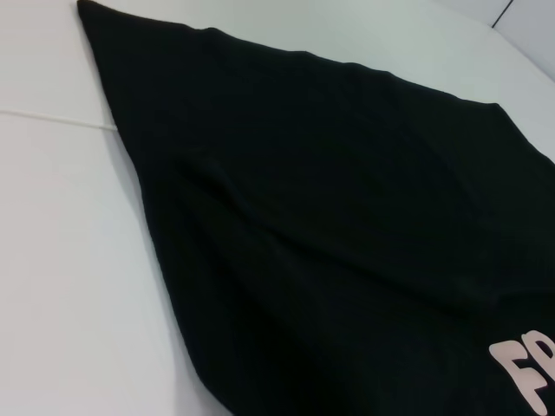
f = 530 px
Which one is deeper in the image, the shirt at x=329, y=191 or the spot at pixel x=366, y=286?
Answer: shirt at x=329, y=191
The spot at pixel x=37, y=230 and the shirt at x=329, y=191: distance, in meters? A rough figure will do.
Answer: 0.19
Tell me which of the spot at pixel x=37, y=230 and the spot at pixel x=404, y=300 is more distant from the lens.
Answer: spot at pixel x=404, y=300
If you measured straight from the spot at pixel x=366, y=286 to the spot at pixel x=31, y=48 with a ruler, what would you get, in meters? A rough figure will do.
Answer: 0.25
